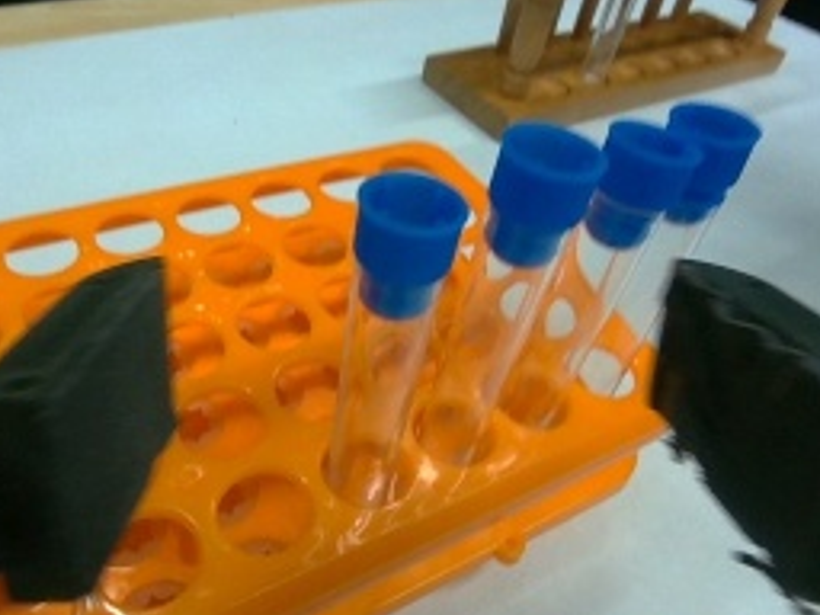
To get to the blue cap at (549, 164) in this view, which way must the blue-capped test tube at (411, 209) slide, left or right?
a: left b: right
b
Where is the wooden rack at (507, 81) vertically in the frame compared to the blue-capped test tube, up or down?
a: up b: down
a
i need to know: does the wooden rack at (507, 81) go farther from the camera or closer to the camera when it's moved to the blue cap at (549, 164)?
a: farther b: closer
b
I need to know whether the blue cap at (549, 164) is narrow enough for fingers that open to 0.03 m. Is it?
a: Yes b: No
a
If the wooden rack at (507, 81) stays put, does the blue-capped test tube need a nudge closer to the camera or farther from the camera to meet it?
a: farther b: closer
a
